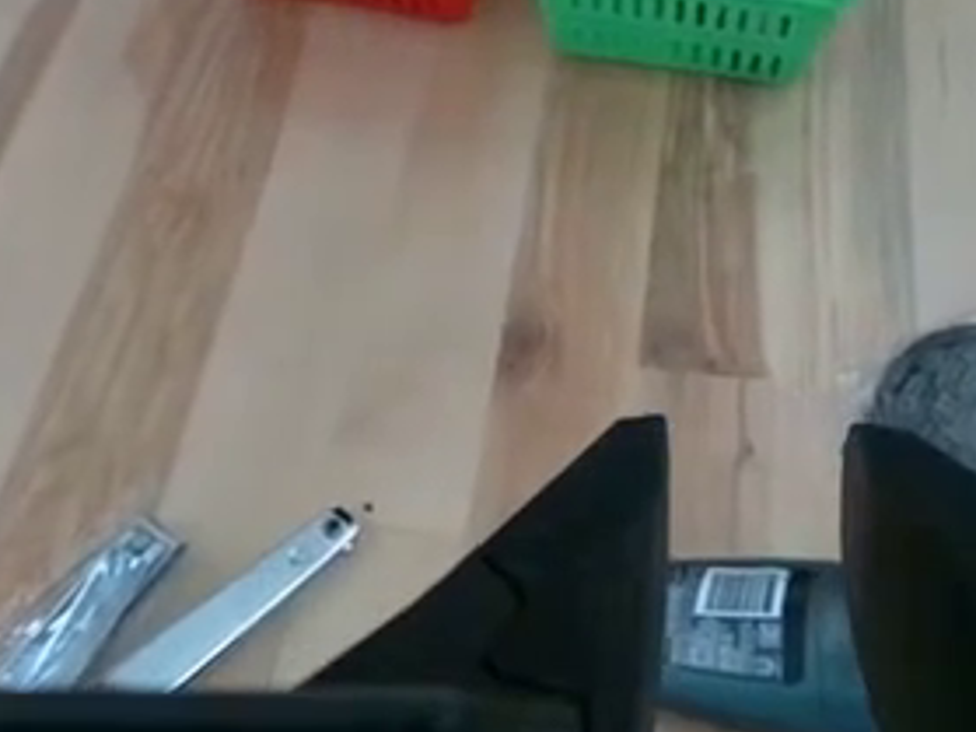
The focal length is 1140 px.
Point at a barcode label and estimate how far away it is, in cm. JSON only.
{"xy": [743, 593], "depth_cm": 28.6}
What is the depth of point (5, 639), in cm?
29.9
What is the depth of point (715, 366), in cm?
35.4
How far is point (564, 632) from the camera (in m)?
0.06
